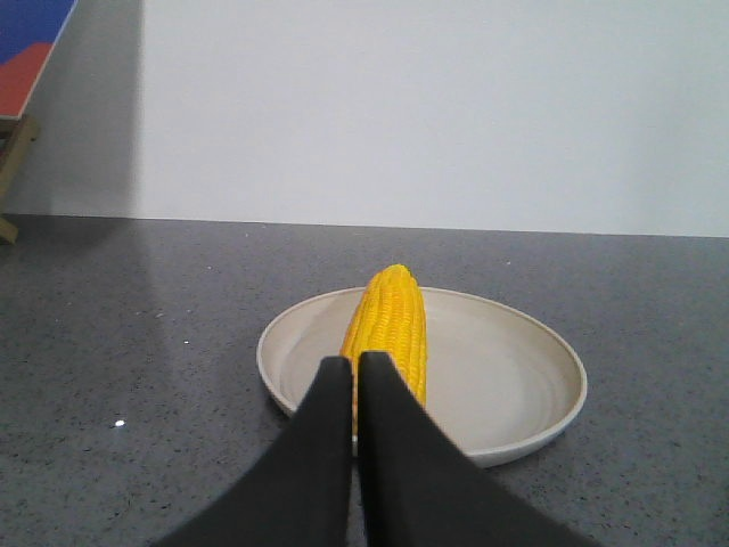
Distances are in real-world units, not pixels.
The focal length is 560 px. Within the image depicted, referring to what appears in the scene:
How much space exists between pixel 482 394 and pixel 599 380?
8.8 cm

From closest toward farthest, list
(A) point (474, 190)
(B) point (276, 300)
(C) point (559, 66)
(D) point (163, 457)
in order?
1. (D) point (163, 457)
2. (B) point (276, 300)
3. (C) point (559, 66)
4. (A) point (474, 190)

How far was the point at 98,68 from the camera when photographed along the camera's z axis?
63.8 centimetres

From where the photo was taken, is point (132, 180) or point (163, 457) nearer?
point (163, 457)

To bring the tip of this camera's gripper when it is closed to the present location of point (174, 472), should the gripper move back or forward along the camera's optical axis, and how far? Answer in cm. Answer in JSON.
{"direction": "forward", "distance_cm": 16.0}

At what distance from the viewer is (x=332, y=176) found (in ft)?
2.214

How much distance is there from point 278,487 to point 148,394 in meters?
0.300

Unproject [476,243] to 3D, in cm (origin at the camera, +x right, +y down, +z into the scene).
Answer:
(14.0, -0.9, 64.0)

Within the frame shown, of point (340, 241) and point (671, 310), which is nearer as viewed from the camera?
point (671, 310)

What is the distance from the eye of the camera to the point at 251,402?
0.335 m

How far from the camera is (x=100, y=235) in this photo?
633mm

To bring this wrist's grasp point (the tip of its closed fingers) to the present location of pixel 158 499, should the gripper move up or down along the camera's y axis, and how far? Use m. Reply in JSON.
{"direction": "down", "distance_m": 0.085}

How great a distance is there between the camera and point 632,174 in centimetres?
65.4

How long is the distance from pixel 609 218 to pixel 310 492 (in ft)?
2.272

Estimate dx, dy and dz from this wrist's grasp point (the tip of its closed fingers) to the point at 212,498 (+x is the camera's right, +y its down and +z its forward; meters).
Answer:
(-0.065, 0.084, 0.142)

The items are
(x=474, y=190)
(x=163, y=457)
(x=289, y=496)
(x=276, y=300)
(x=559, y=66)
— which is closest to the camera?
(x=289, y=496)

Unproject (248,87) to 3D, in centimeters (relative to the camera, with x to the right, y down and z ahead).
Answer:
(-11.7, -18.5, 63.5)

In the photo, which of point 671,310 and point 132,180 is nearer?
point 671,310

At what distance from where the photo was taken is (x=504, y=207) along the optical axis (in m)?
0.683

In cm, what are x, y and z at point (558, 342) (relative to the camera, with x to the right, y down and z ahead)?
(13.4, 5.9, 36.8)

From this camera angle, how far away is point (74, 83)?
25.40 inches

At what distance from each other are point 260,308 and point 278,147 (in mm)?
260

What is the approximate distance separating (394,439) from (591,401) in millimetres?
307

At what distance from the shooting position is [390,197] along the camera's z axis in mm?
684

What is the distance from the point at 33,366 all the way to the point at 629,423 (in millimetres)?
372

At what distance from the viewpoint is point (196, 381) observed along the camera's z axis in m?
0.357

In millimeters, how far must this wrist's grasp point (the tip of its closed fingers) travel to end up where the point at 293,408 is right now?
174
